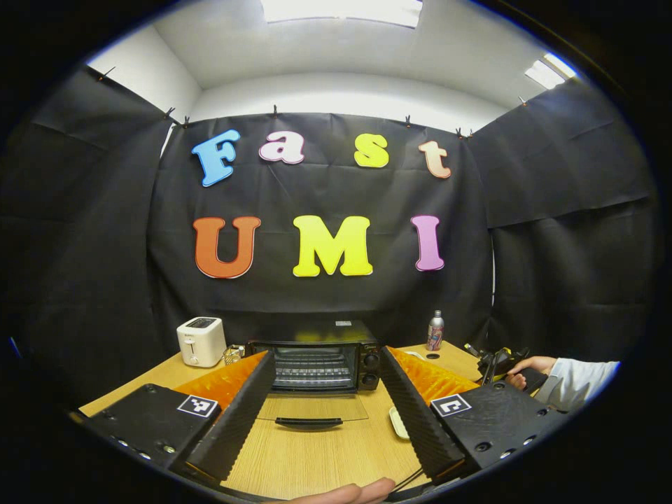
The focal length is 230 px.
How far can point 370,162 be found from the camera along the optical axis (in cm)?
106.7

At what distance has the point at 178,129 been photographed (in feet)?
2.72

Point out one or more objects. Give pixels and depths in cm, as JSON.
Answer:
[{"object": "white toaster", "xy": [200, 341], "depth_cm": 54.7}, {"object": "black electric oven", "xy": [318, 362], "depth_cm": 61.3}, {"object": "bottle", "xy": [435, 331], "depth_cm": 73.9}]

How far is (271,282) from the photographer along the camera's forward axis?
0.90m

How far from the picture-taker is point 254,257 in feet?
2.96

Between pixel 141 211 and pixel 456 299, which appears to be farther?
pixel 456 299

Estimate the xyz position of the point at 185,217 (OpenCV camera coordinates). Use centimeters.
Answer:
(-68.4, -18.5, 84.7)

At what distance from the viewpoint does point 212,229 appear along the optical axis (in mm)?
872

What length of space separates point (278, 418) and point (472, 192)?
1410 millimetres

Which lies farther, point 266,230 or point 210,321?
point 266,230

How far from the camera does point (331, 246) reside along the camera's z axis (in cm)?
96.7

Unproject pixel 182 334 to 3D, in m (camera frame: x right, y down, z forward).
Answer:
(-0.475, 0.287, 0.530)

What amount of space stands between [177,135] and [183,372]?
1.27 meters

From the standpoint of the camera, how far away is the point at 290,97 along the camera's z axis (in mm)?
1156

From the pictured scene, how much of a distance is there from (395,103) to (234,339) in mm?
1948

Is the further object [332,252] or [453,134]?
[453,134]

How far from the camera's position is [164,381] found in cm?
40.0

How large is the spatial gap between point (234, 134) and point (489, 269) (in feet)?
5.21
